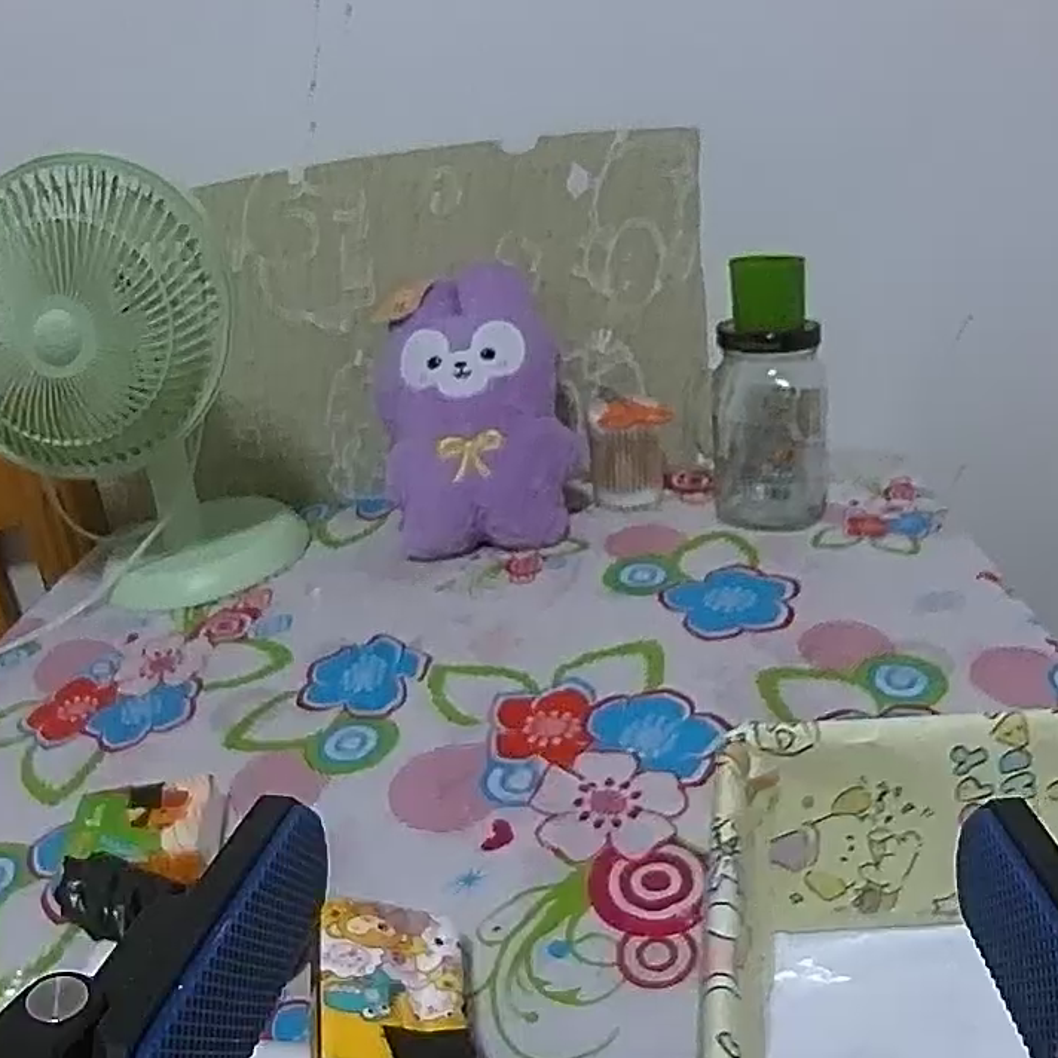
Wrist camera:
Hmm, which would you say is smaller in real life, the purple plush toy or the cartoon-printed carton located at (387, 1043)?
cartoon-printed carton
To be placed on the purple plush toy, does the cartoon-printed carton located at (387, 1043) have to go down or up in the frame?
up
To reach the purple plush toy, which is stationary, would the cartoon-printed carton located at (387, 1043) move closer to the camera or farther from the camera?
farther
